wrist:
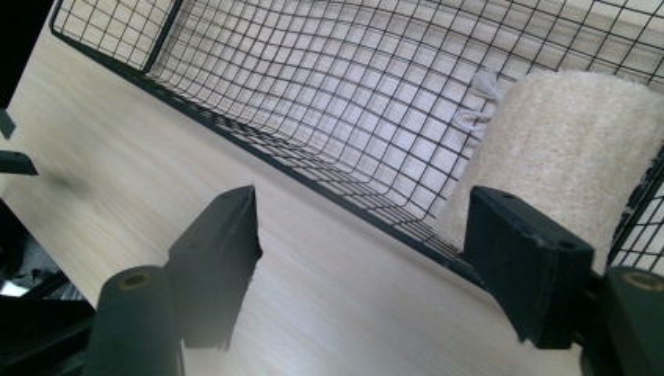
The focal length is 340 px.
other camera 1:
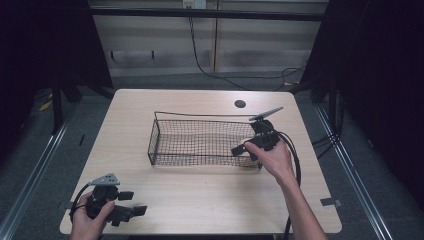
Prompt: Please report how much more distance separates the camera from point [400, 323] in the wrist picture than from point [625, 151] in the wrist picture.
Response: 0.079 m

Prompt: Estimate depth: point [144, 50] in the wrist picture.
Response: 0.320 m

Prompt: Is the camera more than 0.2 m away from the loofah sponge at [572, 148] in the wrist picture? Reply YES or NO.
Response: NO

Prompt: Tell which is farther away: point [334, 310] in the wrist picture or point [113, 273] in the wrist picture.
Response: Point [113, 273] in the wrist picture

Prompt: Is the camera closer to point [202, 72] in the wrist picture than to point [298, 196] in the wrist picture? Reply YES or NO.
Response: NO

